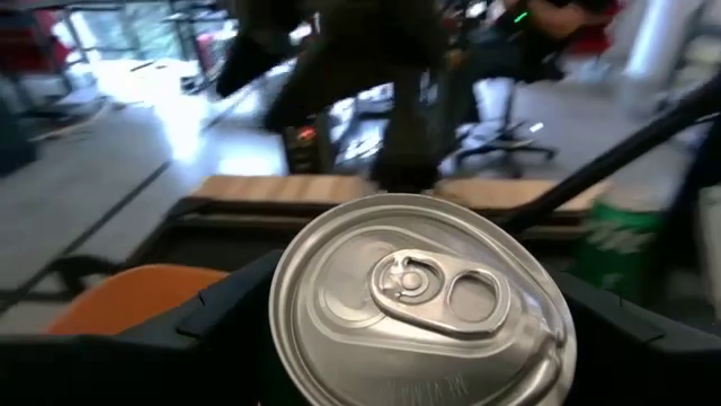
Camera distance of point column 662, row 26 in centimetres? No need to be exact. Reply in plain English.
About 268cm from the camera.
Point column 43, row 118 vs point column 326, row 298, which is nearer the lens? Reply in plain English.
Point column 326, row 298 sits closer.
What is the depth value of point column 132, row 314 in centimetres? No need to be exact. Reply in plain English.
33cm from the camera.
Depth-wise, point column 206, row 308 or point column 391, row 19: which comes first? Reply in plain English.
Point column 206, row 308 is closer to the camera.
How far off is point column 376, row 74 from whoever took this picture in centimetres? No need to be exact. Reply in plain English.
20cm.
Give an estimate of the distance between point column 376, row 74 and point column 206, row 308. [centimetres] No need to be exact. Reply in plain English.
Close to 16cm.
